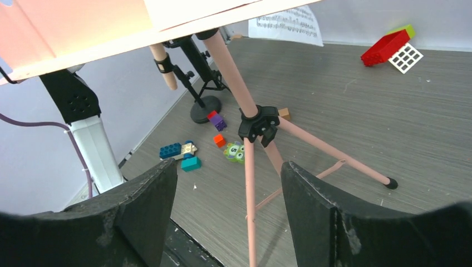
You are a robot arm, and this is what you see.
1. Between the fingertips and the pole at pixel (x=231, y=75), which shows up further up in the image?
The pole at pixel (x=231, y=75).
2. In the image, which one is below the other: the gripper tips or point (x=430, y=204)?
Point (x=430, y=204).
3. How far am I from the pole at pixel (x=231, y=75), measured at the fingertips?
15.0 centimeters.
